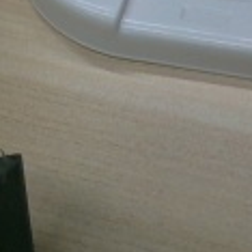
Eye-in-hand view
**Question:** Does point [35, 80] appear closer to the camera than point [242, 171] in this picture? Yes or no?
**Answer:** no

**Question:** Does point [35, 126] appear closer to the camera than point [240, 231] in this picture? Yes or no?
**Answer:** no

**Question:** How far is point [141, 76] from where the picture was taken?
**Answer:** 12.1 cm

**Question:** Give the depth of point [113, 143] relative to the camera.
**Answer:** 11.3 cm

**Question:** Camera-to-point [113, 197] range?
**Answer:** 10.7 cm

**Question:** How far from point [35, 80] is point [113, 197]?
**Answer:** 3.8 cm

